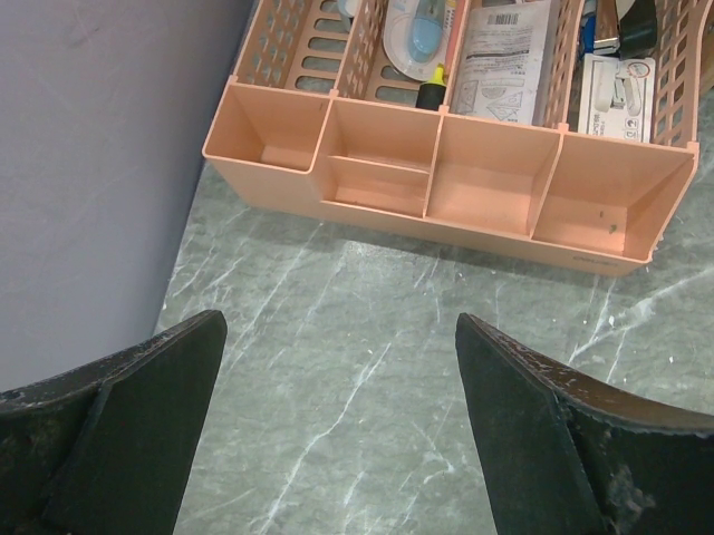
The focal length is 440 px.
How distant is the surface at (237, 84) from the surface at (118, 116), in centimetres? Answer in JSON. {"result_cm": 9.1}
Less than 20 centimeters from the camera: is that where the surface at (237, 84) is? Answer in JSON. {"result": false}
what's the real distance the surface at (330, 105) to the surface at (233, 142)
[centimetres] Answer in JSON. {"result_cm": 9.0}
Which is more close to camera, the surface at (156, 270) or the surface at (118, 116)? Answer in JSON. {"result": "surface at (118, 116)"}
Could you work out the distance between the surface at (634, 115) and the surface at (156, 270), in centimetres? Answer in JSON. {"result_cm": 41.9}
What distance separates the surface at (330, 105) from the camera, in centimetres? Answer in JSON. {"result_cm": 31.0}
